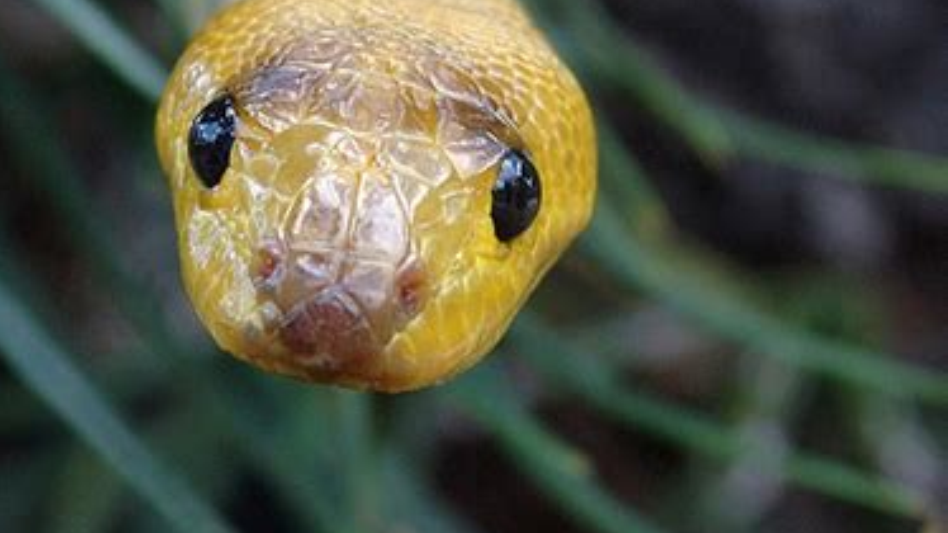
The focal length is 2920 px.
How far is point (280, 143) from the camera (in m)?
0.250
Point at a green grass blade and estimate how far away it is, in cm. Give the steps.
Pixel: (711, 430)
Edge pixels: (513, 338), (923, 516)
Span in the image = sqrt((923 - 513)^2 + (516 - 338)^2) = 447 px
Physical span: about 4.5 cm
Distance from the camera = focal length * physical span / span in the image = 2920 * 4.5 / 447 = 29.4 cm
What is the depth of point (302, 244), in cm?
24.4
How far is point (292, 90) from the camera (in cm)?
25.2
